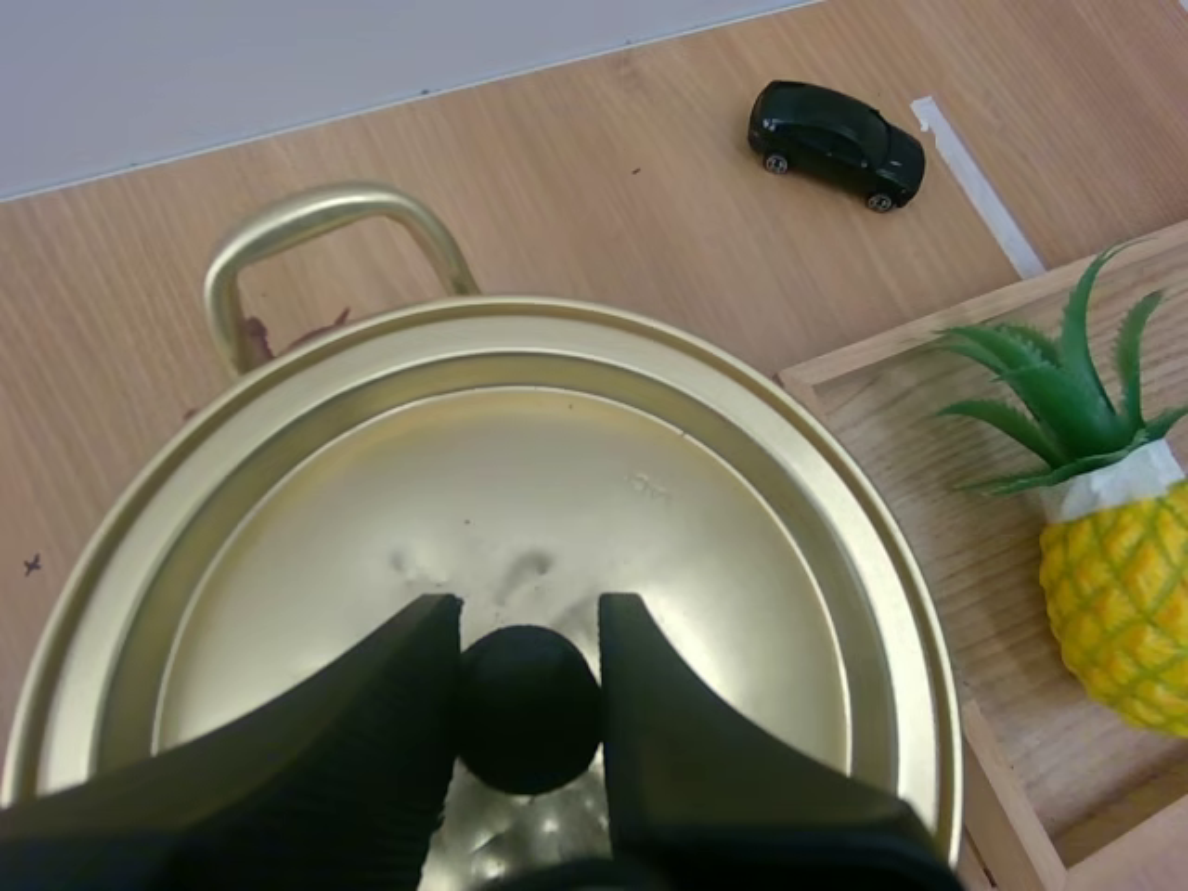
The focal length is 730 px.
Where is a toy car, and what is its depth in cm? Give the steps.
Position in the image: (838, 145)
Edges: (750, 111), (922, 176)
Apparent size = sqrt((922 - 750)**2 + (176 - 111)**2) = 184 px
Actual size ~ 6.8 cm
Depth = focal length * actual size / apparent size = 730 * 6.8 / 184 = 27.0 cm
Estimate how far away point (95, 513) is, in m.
0.20
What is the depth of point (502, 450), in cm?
15.5
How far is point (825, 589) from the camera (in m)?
0.15
